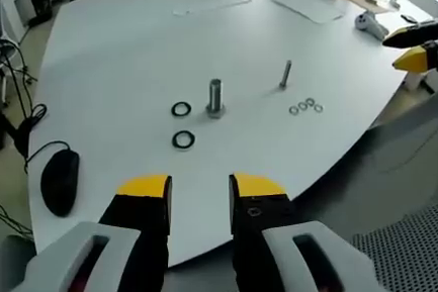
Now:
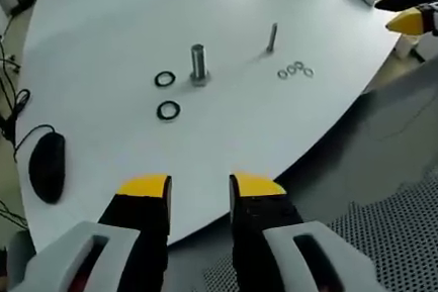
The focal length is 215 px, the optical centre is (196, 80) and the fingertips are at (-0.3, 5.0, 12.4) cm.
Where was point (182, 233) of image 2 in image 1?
[186, 256]
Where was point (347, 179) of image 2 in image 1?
[351, 210]
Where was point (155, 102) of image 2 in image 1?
[171, 131]
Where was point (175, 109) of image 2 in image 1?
[190, 138]
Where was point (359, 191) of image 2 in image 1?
[363, 221]
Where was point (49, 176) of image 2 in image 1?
[60, 191]
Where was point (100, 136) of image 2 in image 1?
[115, 158]
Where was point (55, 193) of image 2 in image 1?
[65, 207]
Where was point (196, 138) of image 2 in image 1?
[209, 168]
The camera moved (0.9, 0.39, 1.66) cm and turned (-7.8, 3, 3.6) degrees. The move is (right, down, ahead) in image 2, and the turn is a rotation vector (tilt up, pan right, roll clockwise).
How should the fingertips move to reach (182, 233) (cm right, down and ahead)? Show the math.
Match in image 1: (186, 256)
Lens distortion: too large to triangulate
Depth by eye ≈ 20.2 cm
Right of the camera ≈ -1.6 cm
Down from the camera ≈ 17.8 cm
Offset = (right, down, depth) - fingertips = (-1.6, 17.8, 20.2) - (-0.3, 5.0, 12.4) = (-1.3, 12.8, 7.8) cm
Between the fingers? no
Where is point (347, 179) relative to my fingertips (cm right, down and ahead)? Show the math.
Match in image 1: (351, 210)
Lens distortion: too large to triangulate
Depth by eye ≈ 21.9 cm
Right of the camera ≈ 21.0 cm
Down from the camera ≈ 13.7 cm
Offset = (right, down, depth) - fingertips = (21.0, 13.7, 21.9) - (-0.3, 5.0, 12.4) = (21.3, 8.7, 9.5) cm
Between the fingers? no
